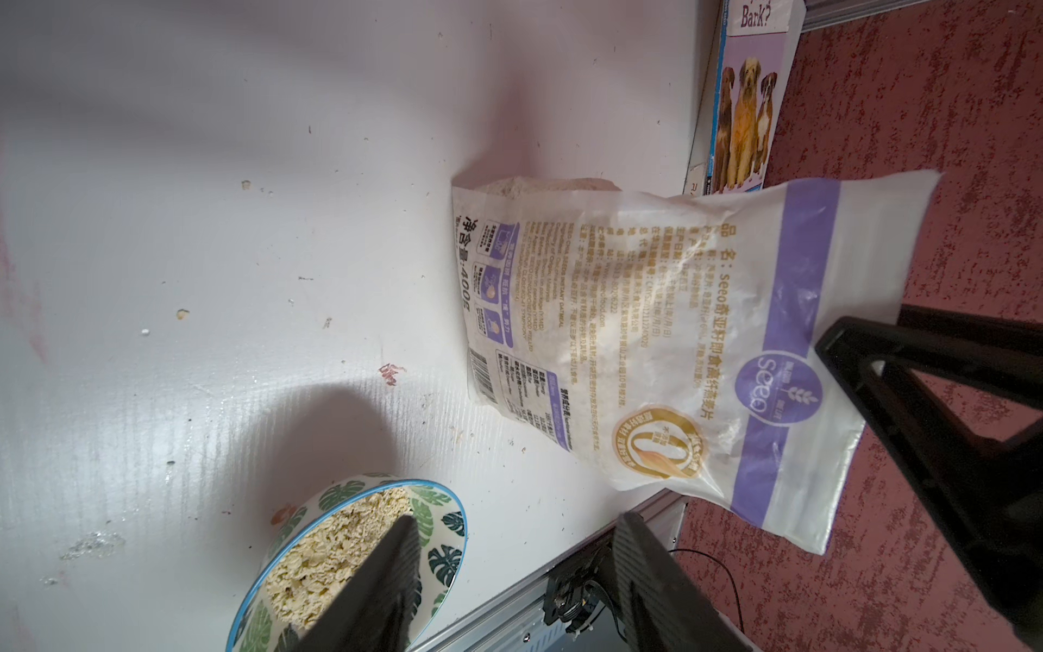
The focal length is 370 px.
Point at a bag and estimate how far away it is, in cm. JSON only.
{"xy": [649, 311], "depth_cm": 15.4}
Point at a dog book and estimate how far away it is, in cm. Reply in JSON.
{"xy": [758, 28], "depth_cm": 37.6}
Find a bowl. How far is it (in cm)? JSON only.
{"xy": [258, 632], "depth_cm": 17.6}
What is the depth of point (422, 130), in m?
0.208
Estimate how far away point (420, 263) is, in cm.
22.7
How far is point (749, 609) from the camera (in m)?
0.645
